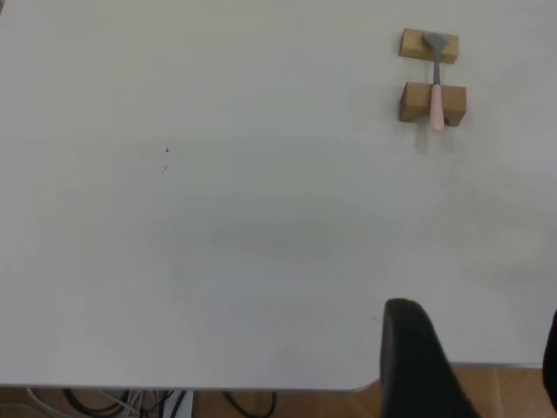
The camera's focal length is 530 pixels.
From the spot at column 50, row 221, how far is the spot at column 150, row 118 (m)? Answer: 0.15
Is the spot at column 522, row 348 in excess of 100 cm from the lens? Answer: no
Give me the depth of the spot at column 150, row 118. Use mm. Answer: 574
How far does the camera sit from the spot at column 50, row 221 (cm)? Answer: 52
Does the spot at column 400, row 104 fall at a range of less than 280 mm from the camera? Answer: no
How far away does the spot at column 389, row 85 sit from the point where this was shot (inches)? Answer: 23
